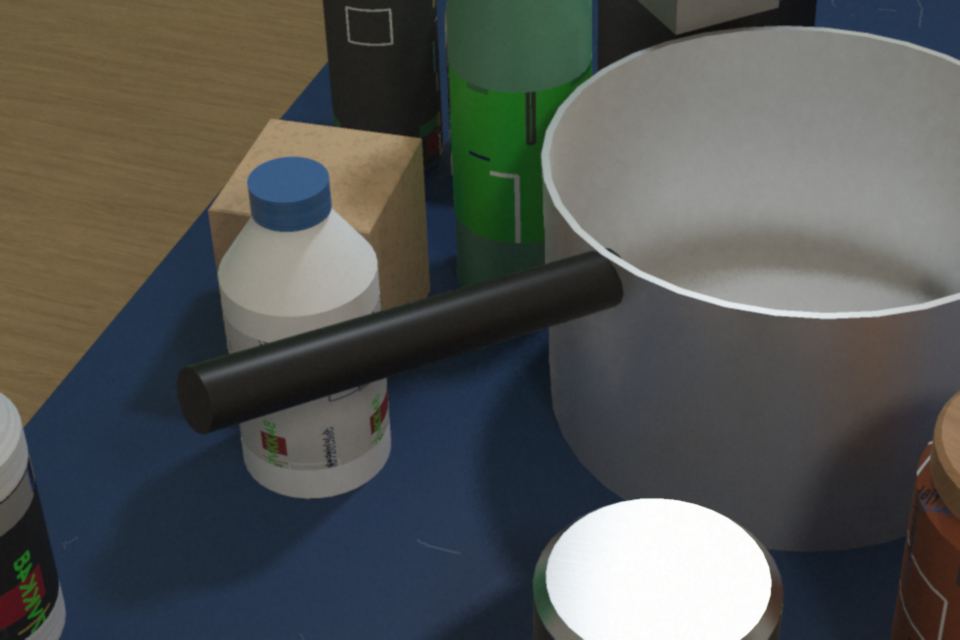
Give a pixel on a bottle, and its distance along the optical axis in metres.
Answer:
[297, 293], 0.690 metres

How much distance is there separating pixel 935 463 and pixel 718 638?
0.09 m

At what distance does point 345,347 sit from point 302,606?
13.7cm

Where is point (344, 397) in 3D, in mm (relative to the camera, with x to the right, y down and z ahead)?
(-52, 30, 721)

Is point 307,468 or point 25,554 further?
point 307,468

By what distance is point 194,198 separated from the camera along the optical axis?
2.15 m

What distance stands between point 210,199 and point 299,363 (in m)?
1.58

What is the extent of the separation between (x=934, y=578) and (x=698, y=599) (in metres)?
0.08

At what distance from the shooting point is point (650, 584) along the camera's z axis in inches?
21.88

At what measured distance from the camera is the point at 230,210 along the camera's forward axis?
762 mm

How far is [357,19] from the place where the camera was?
0.86m

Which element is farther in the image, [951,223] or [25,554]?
[951,223]

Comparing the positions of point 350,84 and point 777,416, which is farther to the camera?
point 350,84

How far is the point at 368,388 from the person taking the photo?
0.73 meters

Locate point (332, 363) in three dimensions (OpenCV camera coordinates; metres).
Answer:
(-0.047, 0.014, 0.605)

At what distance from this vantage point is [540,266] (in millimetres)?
666

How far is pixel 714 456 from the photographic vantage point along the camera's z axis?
69.6cm

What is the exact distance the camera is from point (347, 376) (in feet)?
2.00
